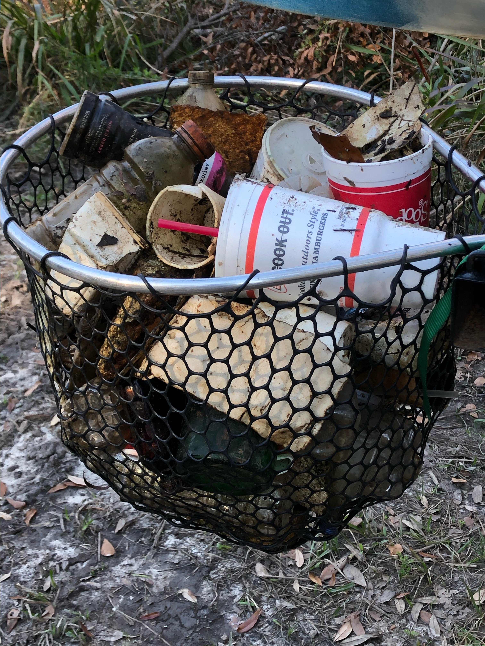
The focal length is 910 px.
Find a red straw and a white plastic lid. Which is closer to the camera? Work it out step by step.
Red straw: pixel (188, 228), depth ≈ 69.0 cm
White plastic lid: pixel (295, 147), depth ≈ 80.6 cm
Compare the depths: 69.0 < 80.6
Closer to the camera: red straw
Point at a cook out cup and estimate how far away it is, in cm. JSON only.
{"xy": [312, 241], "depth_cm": 64.5}
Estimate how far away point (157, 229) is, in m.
0.707
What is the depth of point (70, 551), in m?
0.926
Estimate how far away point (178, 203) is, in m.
0.728
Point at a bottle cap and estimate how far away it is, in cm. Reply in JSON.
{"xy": [196, 140], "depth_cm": 75.7}
